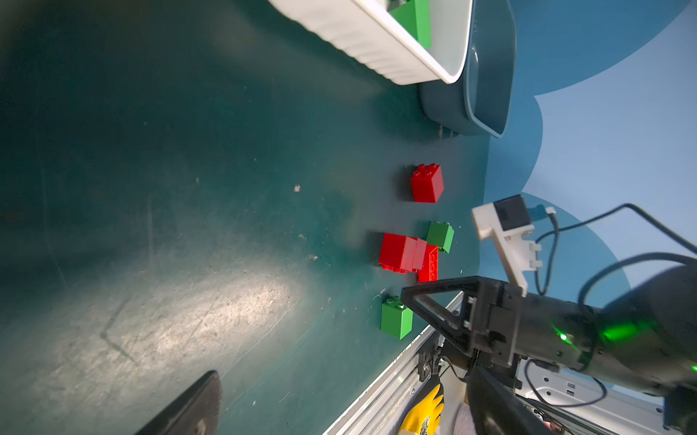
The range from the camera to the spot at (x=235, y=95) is 6 inches.
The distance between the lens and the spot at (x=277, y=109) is 7 inches.
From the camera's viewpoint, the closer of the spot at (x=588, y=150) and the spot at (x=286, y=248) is the spot at (x=286, y=248).
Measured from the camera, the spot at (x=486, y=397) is 3 inches away.
